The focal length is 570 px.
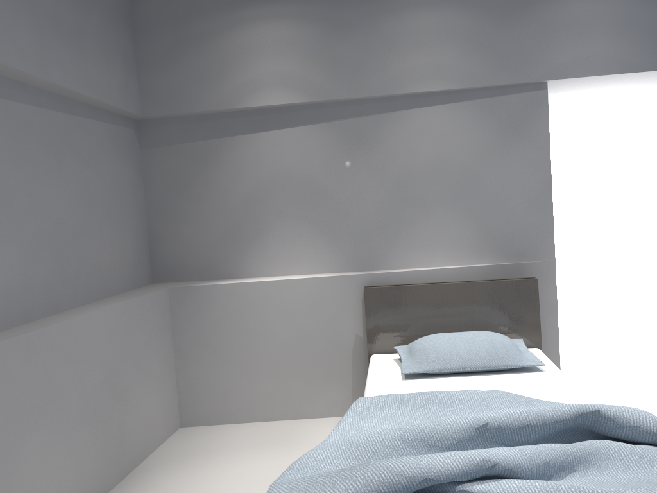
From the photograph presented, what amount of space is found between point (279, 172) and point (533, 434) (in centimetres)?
236

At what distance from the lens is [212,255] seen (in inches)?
150

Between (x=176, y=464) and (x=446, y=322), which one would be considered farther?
(x=446, y=322)

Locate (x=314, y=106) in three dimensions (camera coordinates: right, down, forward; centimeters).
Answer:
(-9, -90, 366)

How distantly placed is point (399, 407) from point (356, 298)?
1278 millimetres

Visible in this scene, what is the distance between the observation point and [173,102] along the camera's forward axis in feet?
12.0

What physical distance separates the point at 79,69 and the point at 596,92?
3.33m

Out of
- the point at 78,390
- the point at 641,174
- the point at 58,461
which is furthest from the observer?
the point at 641,174

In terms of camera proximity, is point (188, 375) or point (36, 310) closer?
point (36, 310)

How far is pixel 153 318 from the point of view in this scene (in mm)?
3364

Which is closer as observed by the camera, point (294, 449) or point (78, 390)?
point (78, 390)

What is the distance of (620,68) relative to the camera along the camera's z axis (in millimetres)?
3410

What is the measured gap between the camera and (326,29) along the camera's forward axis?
3542mm

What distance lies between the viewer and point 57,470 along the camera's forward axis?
245cm

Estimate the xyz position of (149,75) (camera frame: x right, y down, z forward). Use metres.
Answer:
(-1.15, -1.10, 3.66)

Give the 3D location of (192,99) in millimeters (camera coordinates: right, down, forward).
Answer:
(-869, -943, 3644)

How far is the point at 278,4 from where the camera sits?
356cm

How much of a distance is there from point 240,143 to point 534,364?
223 cm

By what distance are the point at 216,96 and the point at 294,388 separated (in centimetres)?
192

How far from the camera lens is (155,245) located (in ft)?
12.6

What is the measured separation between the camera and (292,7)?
11.6 ft

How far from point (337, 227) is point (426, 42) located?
1.27 meters

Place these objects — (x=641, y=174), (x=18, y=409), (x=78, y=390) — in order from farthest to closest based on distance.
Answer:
(x=641, y=174) → (x=78, y=390) → (x=18, y=409)
